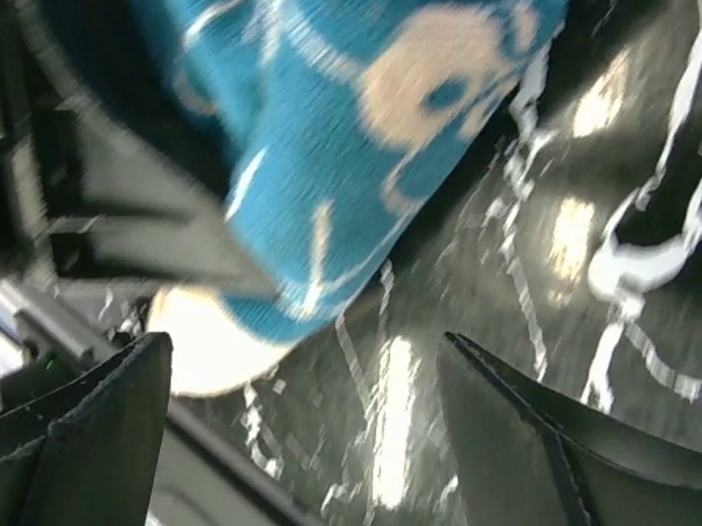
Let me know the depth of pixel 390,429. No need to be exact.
25cm.
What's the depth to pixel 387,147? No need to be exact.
13cm.
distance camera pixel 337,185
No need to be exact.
14cm.
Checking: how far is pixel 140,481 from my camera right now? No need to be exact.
12cm.
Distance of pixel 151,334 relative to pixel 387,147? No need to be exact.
7cm.
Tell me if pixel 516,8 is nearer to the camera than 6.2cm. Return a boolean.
False
